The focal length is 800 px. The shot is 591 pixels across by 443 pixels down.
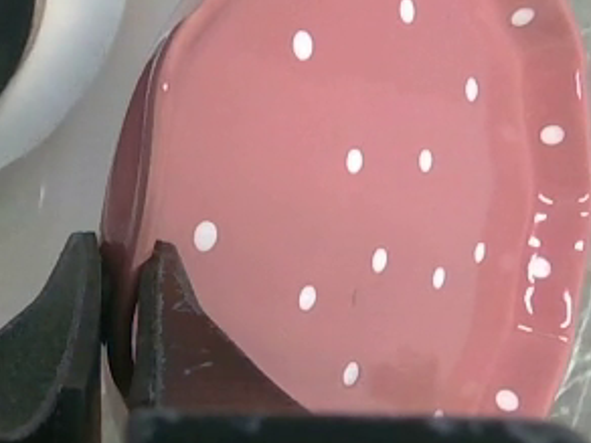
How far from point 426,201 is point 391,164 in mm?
17

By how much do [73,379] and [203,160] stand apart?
0.082m

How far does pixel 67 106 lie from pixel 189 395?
0.640 ft

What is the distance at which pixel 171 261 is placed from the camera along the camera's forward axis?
0.415ft

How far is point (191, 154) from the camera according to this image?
0.510 feet

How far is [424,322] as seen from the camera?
214 millimetres

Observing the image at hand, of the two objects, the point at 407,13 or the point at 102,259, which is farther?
the point at 407,13

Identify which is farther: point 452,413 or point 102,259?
point 452,413

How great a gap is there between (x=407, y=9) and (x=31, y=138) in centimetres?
12.6

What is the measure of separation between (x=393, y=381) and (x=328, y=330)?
3.0 cm

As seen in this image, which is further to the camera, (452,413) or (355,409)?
(452,413)

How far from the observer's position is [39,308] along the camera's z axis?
0.336 ft

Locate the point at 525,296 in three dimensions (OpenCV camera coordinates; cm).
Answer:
(6.3, 2.1, 23.8)

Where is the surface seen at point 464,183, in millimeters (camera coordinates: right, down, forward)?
(43, -10, 216)

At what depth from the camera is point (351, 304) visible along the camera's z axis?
19.5 centimetres

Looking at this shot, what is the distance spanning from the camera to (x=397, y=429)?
35mm

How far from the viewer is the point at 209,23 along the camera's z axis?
5.91 inches

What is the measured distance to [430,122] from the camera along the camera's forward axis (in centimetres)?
20.4

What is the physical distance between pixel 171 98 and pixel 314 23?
0.141 feet

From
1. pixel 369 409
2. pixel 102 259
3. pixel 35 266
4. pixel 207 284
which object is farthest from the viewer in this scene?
pixel 35 266

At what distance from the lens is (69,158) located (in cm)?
33.2

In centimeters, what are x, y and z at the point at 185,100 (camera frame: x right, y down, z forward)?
(-2.2, -2.4, 15.2)

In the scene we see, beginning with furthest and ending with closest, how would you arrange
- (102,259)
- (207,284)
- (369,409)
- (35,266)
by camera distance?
(35,266) > (369,409) > (207,284) > (102,259)
